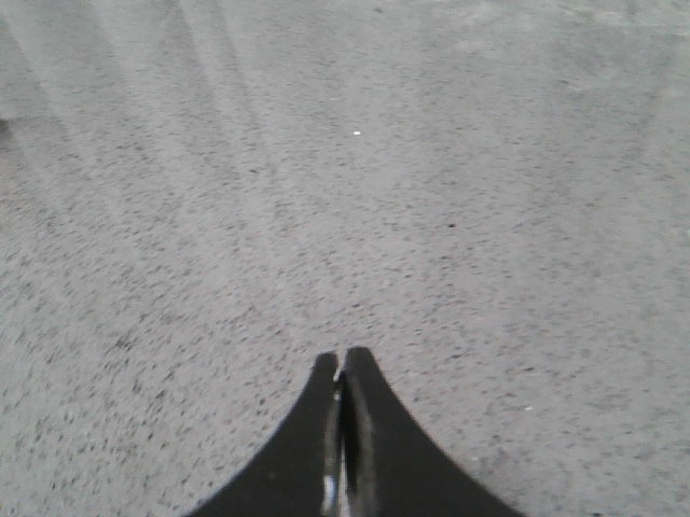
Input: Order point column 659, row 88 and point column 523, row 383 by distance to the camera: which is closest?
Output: Point column 523, row 383
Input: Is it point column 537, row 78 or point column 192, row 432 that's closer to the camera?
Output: Point column 192, row 432
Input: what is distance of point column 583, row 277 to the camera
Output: Approx. 247mm
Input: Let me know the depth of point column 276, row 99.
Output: Approx. 390mm
